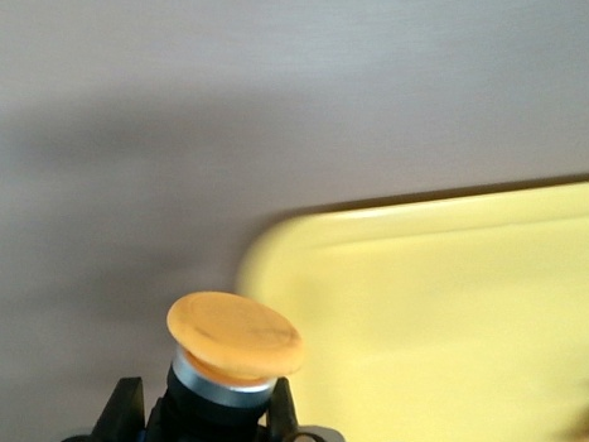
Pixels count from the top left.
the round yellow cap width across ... 1.5 inches
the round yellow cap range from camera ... 5.2 inches
